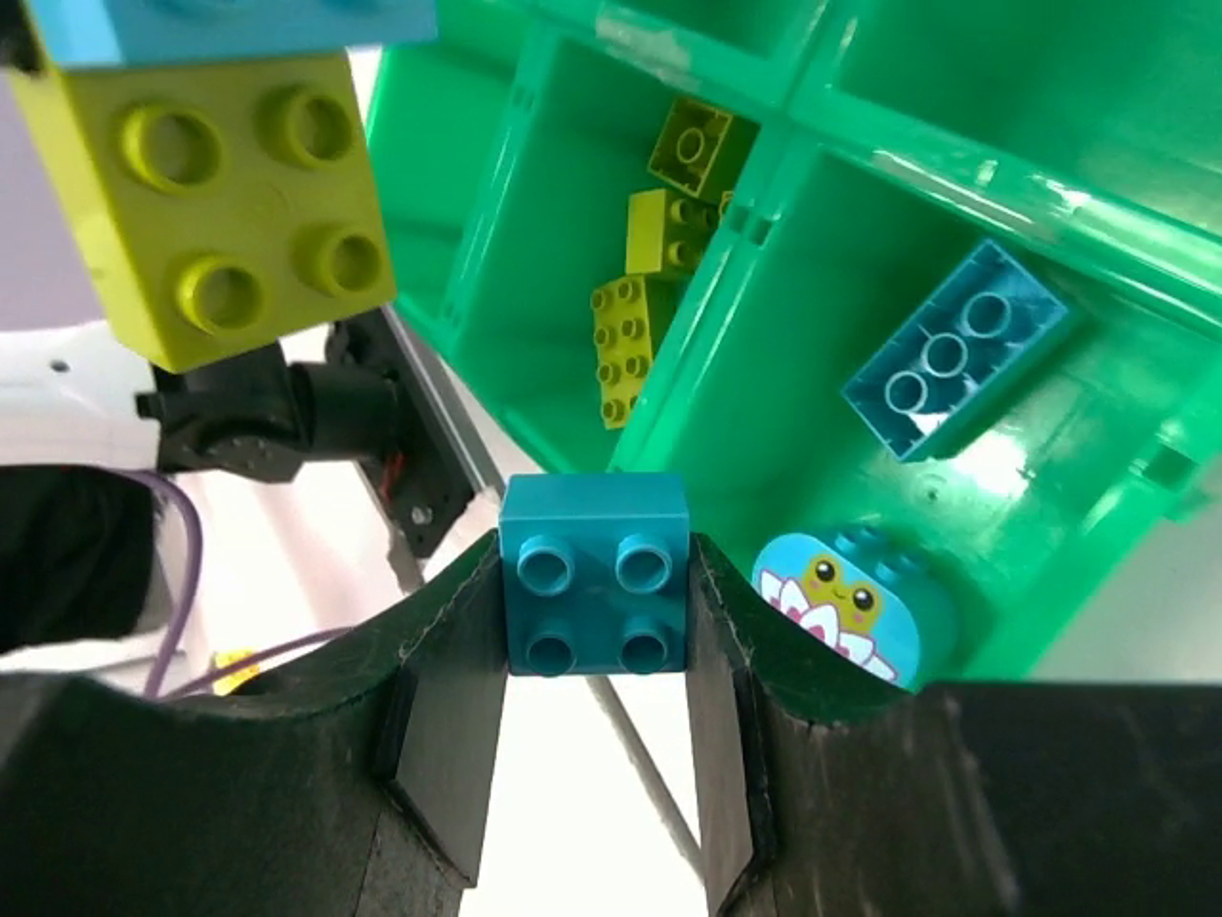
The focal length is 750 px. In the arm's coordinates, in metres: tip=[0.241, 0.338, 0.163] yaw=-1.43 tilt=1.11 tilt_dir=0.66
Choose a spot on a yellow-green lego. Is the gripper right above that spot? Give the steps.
Yellow-green lego: pixel (214, 182)
Spot straight below the gripper: (918, 513)
Gap right in the image ≈ 0.021 m (measured in the arm's xy plane; from this camera angle, the point appears left of the landing spot)
Gap up in the image ≈ 0.047 m
Image right, in the arm's axes = (cos(yaw), sin(yaw)) = (cos(-1.43), sin(-1.43)) = (0.140, -0.990)
Image up, in the arm's axes = (-sin(yaw), cos(yaw)) = (0.990, 0.140)
Move = gap right * image right + gap up * image up = 0.021 * (0.140, -0.990) + 0.047 * (0.990, 0.140) = (0.049, -0.014) m
Goal = tip + move = (0.241, 0.338) + (0.049, -0.014) = (0.290, 0.324) m
Length of the move = sqrt(0.049^2 + (-0.014)^2) = 0.051 m
Lined up (within 0.02 m)? 0.051 >= 0.02, so no
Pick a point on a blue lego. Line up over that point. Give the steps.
Blue lego: pixel (596, 545)
Spot straight below the gripper: (918, 513)
Gap right in the image ≈ 0.016 m (measured in the arm's xy plane; from this camera angle, the point appears left of the landing spot)
Gap up in the image ≈ 0.003 m
Image right, in the arm's axes = (cos(yaw), sin(yaw)) = (cos(-1.43), sin(-1.43)) = (0.140, -0.990)
Image up, in the arm's axes = (-sin(yaw), cos(yaw)) = (0.990, 0.140)
Move = gap right * image right + gap up * image up = 0.016 * (0.140, -0.990) + 0.003 * (0.990, 0.140) = (0.005, -0.015) m
Goal = tip + move = (0.241, 0.338) + (0.005, -0.015) = (0.246, 0.323) m
Length of the move = sqrt(0.005^2 + (-0.015)^2) = 0.016 m
Lined up to begin with (within 0.02 m)? 0.016 < 0.02, so yes
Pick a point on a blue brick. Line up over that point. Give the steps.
Blue brick: pixel (86, 33)
Spot straight below the gripper: (918, 513)
Gap right in the image ≈ 0.030 m (measured in the arm's xy plane; from this camera angle, the point appears left of the landing spot)
Gap up in the image ≈ 0.054 m
Image right, in the arm's axes = (cos(yaw), sin(yaw)) = (cos(-1.43), sin(-1.43)) = (0.140, -0.990)
Image up, in the arm's axes = (-sin(yaw), cos(yaw)) = (0.990, 0.140)
Move = gap right * image right + gap up * image up = 0.030 * (0.140, -0.990) + 0.054 * (0.990, 0.140) = (0.058, -0.022) m
Goal = tip + move = (0.241, 0.338) + (0.058, -0.022) = (0.299, 0.316) m
Length of the move = sqrt(0.058^2 + (-0.022)^2) = 0.062 m
Lined up to begin with (within 0.02 m)? 0.062 >= 0.02, so no
